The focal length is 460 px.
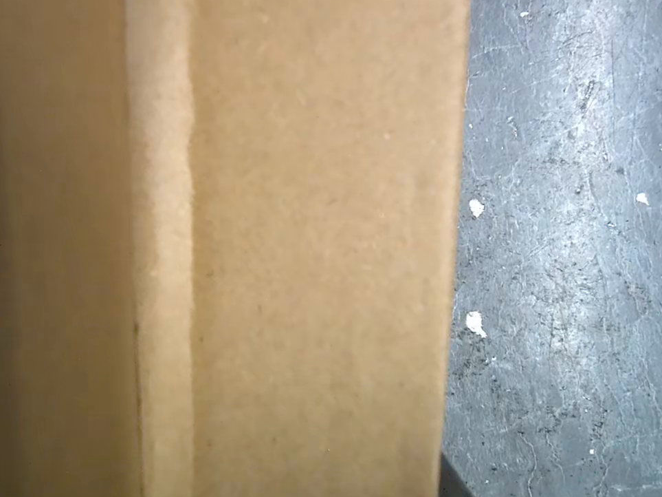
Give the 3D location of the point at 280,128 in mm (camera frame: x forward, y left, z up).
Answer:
(61, 7, 15)

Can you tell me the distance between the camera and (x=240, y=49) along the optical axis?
0.06m

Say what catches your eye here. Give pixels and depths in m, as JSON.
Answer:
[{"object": "box", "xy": [270, 227], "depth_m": 0.064}]

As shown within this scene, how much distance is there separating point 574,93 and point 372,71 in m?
0.19

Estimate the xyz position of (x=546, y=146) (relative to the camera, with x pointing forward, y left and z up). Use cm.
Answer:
(21.9, -9.7, 4.5)

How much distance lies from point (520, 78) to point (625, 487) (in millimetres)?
187

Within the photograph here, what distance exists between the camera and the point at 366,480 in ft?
0.23

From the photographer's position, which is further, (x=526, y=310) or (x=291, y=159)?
(x=526, y=310)

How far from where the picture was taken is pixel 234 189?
6.2cm

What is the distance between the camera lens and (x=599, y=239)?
0.744 ft

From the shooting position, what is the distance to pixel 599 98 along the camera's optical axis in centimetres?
21.5

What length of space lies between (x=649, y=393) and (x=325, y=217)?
238 mm

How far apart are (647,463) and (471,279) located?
0.374ft

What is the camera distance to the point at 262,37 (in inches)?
2.28

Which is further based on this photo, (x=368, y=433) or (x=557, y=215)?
(x=557, y=215)

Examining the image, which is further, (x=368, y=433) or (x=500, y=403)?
(x=500, y=403)

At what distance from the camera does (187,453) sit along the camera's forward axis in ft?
0.23

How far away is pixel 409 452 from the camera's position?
71mm
